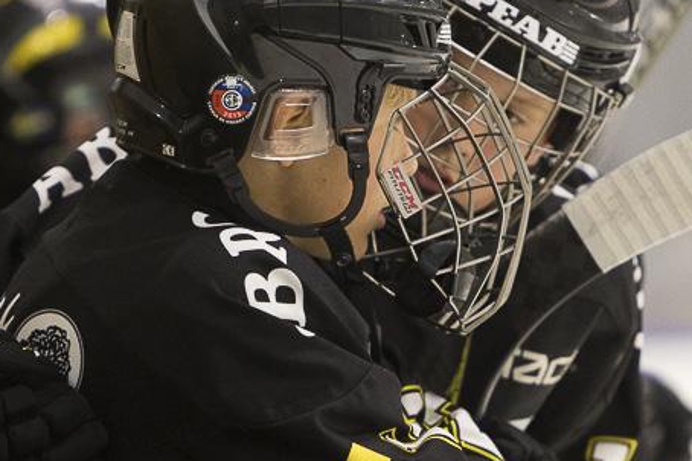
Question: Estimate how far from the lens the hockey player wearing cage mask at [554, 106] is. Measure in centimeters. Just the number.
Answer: 230.1

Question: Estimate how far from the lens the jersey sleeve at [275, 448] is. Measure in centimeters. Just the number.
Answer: 196.3

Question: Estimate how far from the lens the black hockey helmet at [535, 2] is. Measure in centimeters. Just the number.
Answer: 225.3

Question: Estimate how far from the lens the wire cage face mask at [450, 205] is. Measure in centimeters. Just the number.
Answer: 216.0

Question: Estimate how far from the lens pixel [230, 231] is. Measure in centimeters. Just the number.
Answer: 203.9

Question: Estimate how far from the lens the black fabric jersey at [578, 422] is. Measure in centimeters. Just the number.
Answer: 242.9

